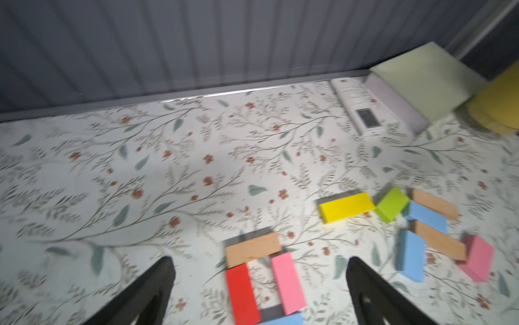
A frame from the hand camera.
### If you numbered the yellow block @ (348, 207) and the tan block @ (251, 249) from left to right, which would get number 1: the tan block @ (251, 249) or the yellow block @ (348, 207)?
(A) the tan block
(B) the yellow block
(A) the tan block

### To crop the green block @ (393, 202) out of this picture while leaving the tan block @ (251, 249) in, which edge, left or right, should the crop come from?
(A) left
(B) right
(B) right

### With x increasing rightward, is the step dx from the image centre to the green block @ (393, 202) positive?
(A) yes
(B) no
(A) yes

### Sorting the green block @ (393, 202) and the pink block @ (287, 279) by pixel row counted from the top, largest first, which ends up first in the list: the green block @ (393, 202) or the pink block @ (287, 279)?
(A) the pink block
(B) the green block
(A) the pink block

